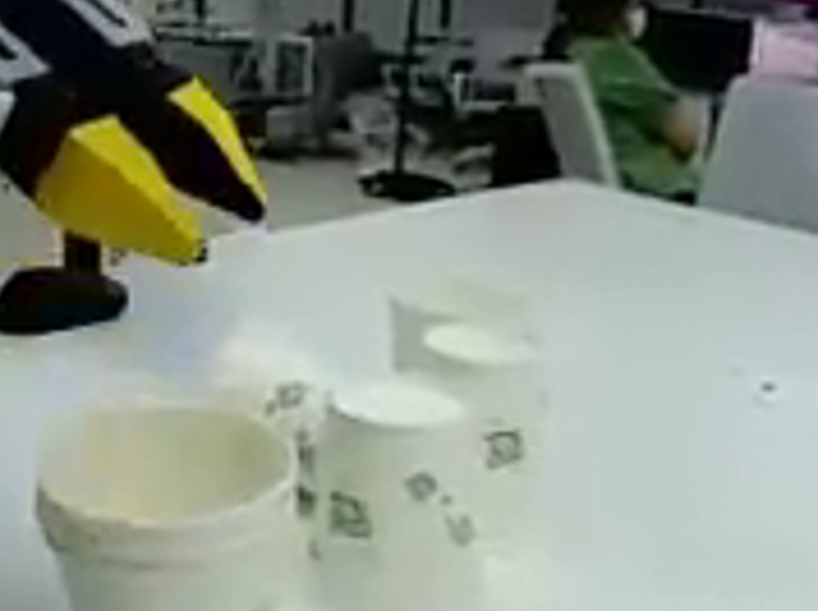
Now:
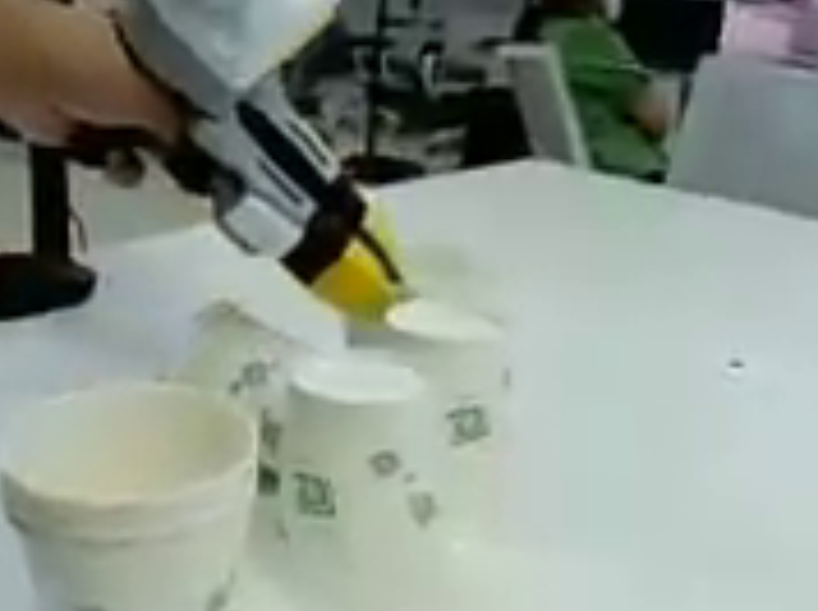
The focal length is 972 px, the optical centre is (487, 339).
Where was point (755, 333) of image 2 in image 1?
[785, 355]
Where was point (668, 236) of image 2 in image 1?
[699, 257]
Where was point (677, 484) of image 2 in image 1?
[708, 507]
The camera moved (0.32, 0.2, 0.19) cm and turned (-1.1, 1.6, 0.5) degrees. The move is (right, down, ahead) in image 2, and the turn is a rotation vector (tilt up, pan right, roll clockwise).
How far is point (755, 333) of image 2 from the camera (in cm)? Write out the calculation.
Same point in image 1: (785, 355)
Lens distortion: too large to triangulate
Depth by eye ~ 72.0 cm
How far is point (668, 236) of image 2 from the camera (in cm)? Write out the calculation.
Same point in image 1: (699, 257)
Lens distortion: small
With the camera's turn undone = (699, 257) rotated by (1.1, -1.6, -0.5) degrees = (670, 237)
Parallax in x = 670 - 668 = 2 px, too small to triangulate
Depth by eye ~ 101.2 cm
